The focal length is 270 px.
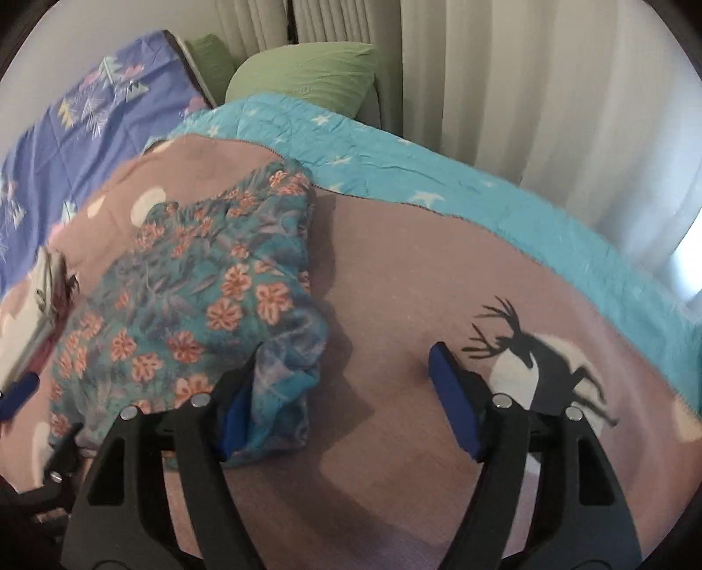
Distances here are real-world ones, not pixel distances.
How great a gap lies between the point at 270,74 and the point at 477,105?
1.676ft

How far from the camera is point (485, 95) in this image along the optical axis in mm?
445

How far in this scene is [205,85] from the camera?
0.649 m

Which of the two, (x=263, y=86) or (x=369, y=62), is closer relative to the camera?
(x=369, y=62)

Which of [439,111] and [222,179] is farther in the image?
[439,111]

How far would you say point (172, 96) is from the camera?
1.840ft

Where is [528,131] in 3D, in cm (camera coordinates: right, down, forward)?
(37.9, -31.6, 41.9)

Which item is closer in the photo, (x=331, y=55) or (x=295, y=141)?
(x=295, y=141)

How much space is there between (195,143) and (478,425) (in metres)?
0.506

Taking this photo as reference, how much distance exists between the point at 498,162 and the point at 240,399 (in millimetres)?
676

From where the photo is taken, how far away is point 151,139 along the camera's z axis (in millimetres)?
542

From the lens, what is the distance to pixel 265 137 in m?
0.348

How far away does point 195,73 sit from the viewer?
24.04 inches

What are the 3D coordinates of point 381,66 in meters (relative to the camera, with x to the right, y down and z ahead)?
(0.072, -0.498, 0.484)

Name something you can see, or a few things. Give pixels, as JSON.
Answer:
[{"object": "turquoise star quilt", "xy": [439, 176]}]

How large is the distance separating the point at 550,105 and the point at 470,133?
22.9 cm

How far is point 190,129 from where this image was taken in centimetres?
40.8

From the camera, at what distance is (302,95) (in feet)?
1.439
